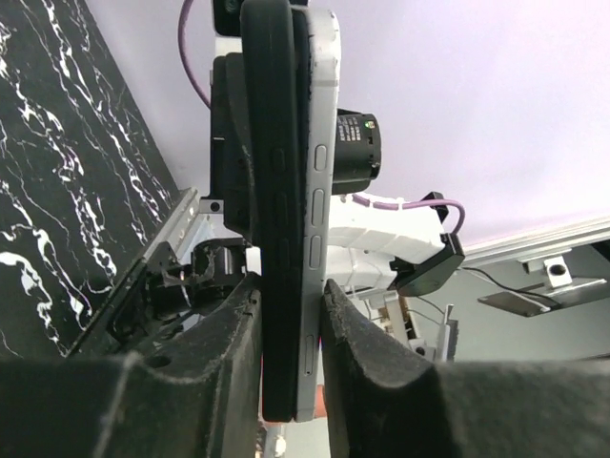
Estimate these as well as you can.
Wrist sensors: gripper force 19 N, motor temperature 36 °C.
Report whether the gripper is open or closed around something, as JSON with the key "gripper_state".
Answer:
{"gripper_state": "closed"}
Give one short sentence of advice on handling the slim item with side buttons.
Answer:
Grip it gently but firmly so that it doesn't slip, and avoid pressing its side buttons.
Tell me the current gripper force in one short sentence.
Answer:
The gripper force is 19 N.
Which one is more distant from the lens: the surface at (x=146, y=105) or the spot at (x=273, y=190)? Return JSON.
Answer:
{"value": "surface at (x=146, y=105)"}
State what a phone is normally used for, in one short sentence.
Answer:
It is normally used for making calls, sending messages and running apps.
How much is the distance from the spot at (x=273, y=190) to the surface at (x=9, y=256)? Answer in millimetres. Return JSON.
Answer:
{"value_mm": 359}
